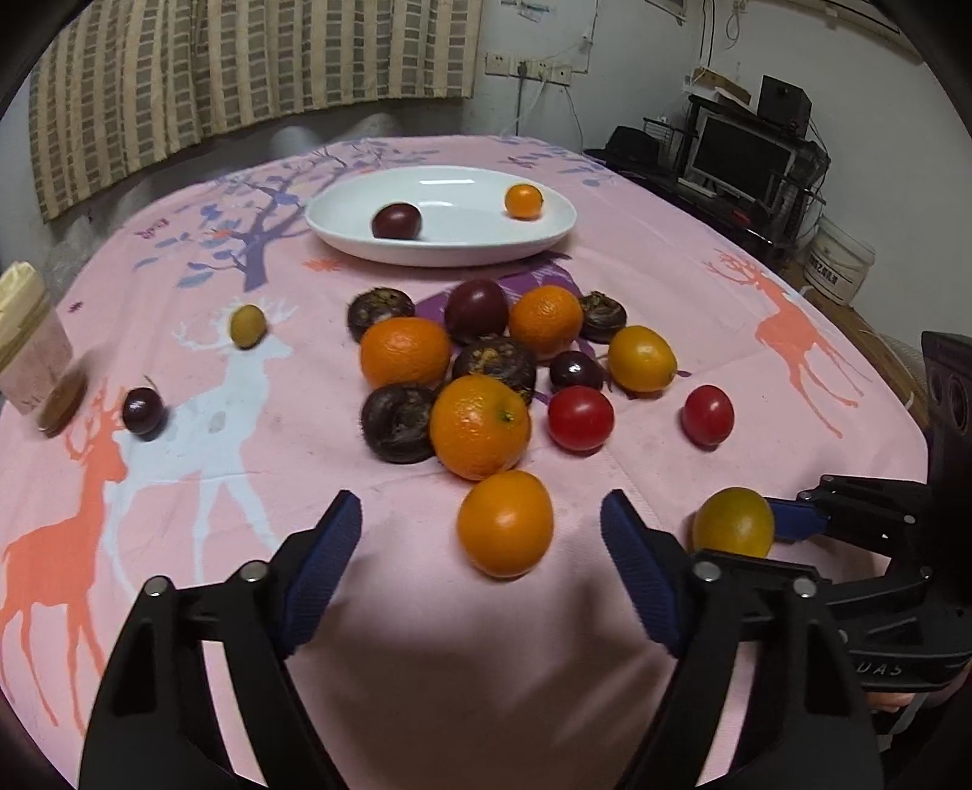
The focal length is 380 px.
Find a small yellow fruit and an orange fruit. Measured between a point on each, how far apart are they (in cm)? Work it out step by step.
Small yellow fruit: pixel (248, 324), depth ~ 20.1 cm
Orange fruit: pixel (477, 420), depth ~ 14.1 cm
Gap in the image plane ~ 15.7 cm
Depth gap = 20.1 - 14.1 = 6.0 cm
Straight-line distance = sqrt(gap in the image plane**2 + depth gap**2) = sqrt(15.7**2 + 6.0**2) = 16.8 cm
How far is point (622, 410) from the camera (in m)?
0.193
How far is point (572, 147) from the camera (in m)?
1.167
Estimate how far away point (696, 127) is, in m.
1.083
